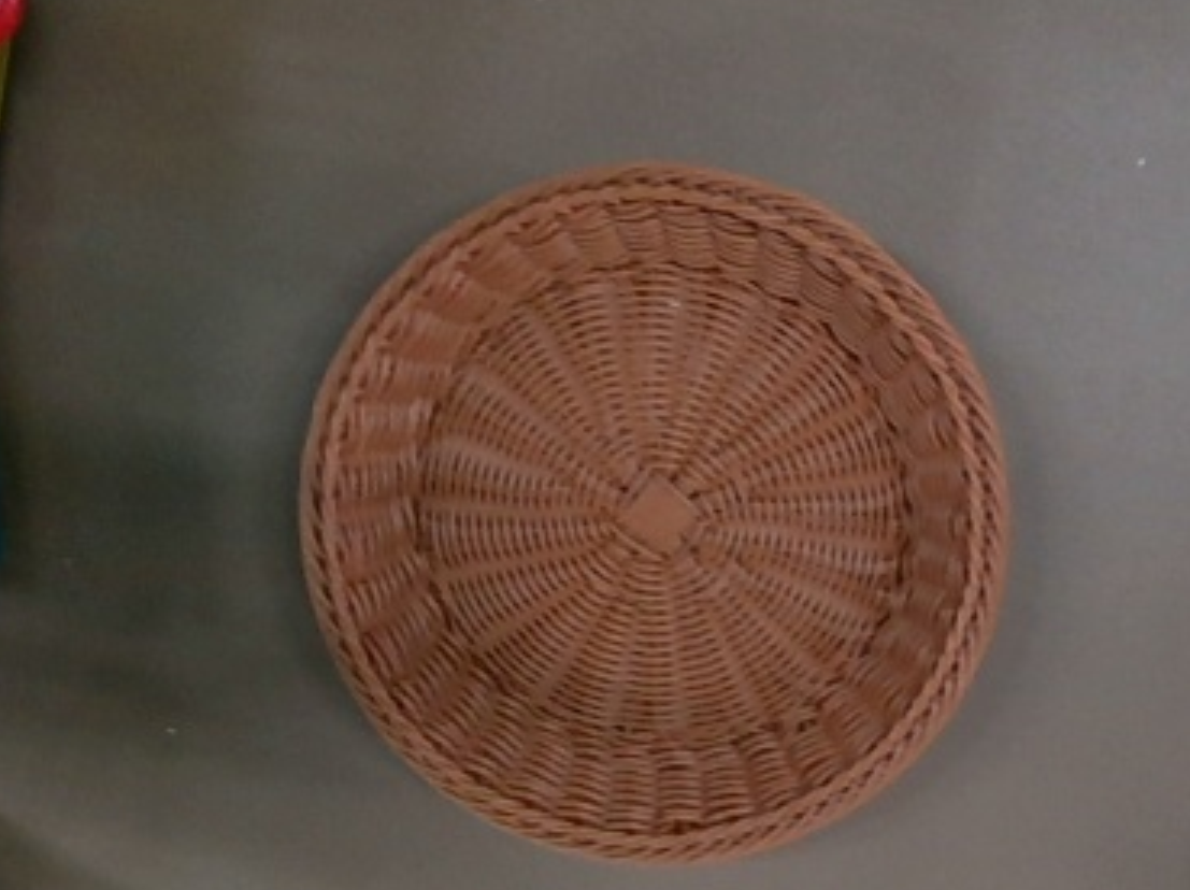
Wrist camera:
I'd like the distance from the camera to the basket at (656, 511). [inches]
22.0 in.

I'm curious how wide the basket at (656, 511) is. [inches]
11.4 in.

